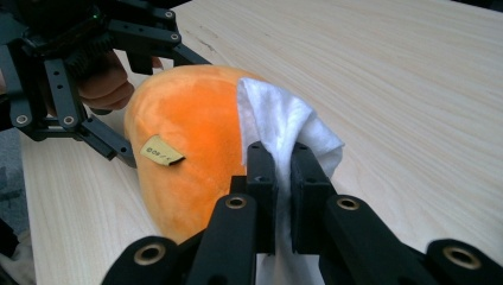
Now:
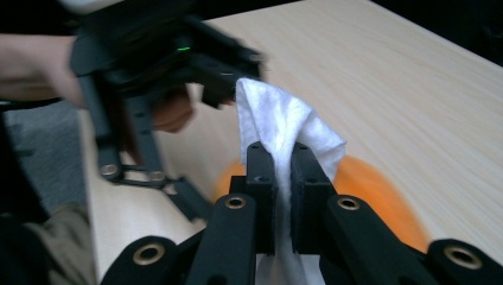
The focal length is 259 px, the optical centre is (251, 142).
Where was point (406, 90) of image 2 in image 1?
[351, 39]
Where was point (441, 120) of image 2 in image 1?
[389, 59]
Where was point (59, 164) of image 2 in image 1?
hidden
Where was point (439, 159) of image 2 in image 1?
[389, 95]
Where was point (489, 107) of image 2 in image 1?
[436, 37]
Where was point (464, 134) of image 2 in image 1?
[413, 67]
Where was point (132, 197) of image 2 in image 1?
[72, 196]
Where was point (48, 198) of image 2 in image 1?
hidden
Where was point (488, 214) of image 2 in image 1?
[441, 136]
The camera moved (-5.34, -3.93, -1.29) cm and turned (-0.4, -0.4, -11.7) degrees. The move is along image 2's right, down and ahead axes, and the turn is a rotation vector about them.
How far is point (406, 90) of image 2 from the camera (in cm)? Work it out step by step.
Same point in image 1: (351, 39)
Lens distortion: small
Without the rotation = (351, 39) rotated by (0.4, 0.4, 11.7) degrees = (372, 59)
Parallax in x = 372 - 406 = -34 px
Pixels from centre = 372 - 251 = 121 px
Depth = (focal length · move right - pixels from centre · move ahead) / parallax = (259 · (-5.34) - 121 · (-1.29)) / (-34) = (-1383.06 - (-156.09)) / (-34) = -1226.97 / (-34) = 36.1 cm
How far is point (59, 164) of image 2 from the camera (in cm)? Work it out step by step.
Same point in image 1: hidden, so can't triangulate
Estimated depth ≈ 108.5 cm
